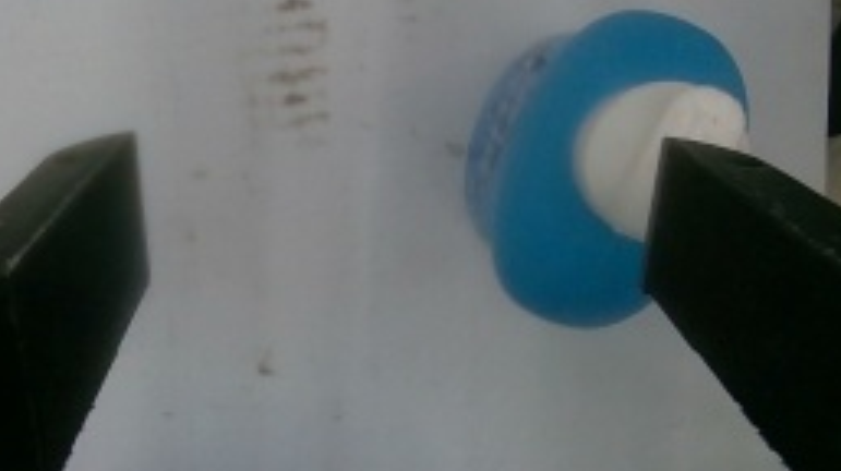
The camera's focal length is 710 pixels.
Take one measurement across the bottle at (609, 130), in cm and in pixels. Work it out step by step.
Actual size ~ 8.0 cm
Opposite edges: (508, 290), (681, 19)
Size in pixels = sqrt((681 - 508)**2 + (290 - 19)**2) = 322 px
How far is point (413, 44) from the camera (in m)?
0.335
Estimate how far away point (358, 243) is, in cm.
34.6
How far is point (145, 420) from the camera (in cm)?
37.0
